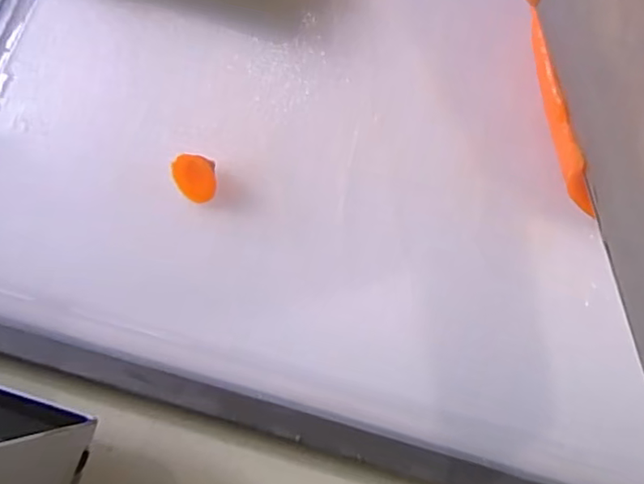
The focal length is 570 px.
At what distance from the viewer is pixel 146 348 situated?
8.77 inches

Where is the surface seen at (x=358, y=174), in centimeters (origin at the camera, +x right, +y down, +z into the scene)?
(1.5, -2.6, 21.8)

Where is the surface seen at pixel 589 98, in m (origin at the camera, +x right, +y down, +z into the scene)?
(0.084, -0.045, 0.164)

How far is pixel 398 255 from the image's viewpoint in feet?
0.693

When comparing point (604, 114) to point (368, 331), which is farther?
point (368, 331)

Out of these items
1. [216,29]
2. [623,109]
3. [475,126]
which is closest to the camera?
[623,109]

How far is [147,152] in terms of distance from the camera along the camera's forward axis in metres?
0.239

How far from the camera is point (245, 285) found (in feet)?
0.720

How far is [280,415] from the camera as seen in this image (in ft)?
0.682

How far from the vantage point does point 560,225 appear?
198 mm

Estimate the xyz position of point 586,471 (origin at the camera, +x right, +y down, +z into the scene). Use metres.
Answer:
(0.090, 0.077, 0.187)

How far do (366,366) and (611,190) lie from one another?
10.3cm

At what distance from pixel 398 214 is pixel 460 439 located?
0.270 ft

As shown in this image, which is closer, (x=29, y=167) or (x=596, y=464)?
(x=596, y=464)

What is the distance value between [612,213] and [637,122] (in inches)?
1.23

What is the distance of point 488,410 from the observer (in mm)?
197

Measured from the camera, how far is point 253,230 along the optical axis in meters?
0.222

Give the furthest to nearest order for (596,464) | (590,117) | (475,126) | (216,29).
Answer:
(216,29)
(475,126)
(596,464)
(590,117)

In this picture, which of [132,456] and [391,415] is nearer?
[391,415]

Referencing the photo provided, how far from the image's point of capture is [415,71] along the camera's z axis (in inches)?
8.57

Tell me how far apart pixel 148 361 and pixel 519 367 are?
0.133m

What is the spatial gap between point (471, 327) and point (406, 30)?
119 millimetres
